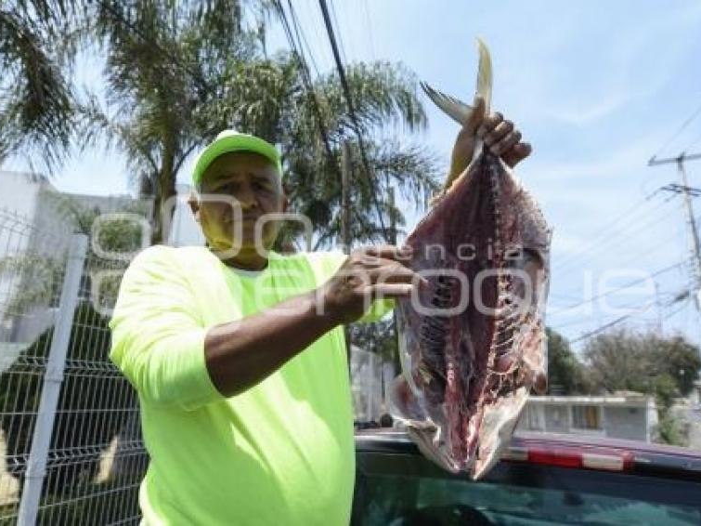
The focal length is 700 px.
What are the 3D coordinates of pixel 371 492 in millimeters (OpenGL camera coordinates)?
(76, -816, -2480)

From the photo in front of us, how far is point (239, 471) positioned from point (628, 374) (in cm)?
5084

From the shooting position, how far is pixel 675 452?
230cm

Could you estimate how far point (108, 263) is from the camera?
15.7 ft

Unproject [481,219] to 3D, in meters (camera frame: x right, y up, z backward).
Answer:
(0.39, 0.13, -2.09)

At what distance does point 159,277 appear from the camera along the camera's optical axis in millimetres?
1780

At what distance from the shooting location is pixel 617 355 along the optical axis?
4922 centimetres

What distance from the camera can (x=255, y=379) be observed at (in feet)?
4.61

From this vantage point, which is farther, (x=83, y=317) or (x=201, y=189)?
(x=83, y=317)

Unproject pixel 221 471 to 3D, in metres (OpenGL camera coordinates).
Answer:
(-0.30, -0.49, -1.62)

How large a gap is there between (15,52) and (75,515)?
16.2ft

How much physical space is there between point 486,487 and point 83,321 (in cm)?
306

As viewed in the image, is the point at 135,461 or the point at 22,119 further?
the point at 22,119

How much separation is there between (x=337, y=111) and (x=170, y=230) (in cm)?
417

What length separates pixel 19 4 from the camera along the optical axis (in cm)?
693

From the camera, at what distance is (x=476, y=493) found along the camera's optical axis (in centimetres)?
237

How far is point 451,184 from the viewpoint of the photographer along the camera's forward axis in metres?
2.10

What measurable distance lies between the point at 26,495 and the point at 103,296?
55.3 inches

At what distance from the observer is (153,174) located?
460 inches

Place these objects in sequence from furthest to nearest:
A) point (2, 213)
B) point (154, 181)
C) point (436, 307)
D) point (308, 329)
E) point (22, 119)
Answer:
1. point (154, 181)
2. point (22, 119)
3. point (2, 213)
4. point (436, 307)
5. point (308, 329)

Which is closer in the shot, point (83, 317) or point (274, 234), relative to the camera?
point (274, 234)

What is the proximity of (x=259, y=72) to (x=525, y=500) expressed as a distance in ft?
34.2

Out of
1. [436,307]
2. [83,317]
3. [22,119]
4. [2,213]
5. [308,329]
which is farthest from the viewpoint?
[22,119]
